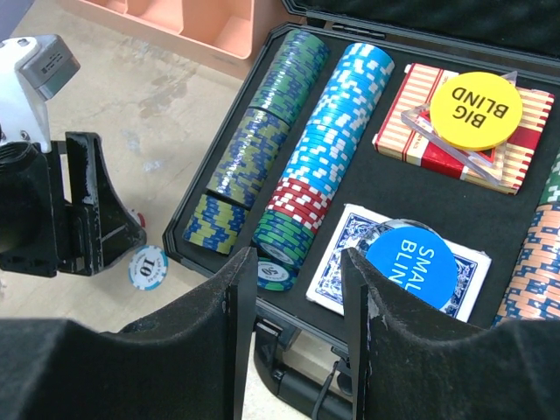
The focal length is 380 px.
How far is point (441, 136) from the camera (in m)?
0.222
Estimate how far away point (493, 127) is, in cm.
21.2
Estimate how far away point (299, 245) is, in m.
0.243
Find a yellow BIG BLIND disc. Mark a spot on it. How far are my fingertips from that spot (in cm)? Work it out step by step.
Where the fingertips would meet: pixel (298, 255), depth ~ 15.0 cm
Yellow BIG BLIND disc: pixel (477, 101), depth ~ 21.9 cm
Ahead = object depth - fingertip depth = 21.9 - 15.0 = 6.9 cm
Right of the fingertips ~ 10.3 cm
Down from the fingertips ~ -8.2 cm
Straight-line distance = sqrt(ahead**2 + right**2 + down**2) = sqrt(6.9**2 + 10.3**2 + (-8.2)**2) = 14.9 cm
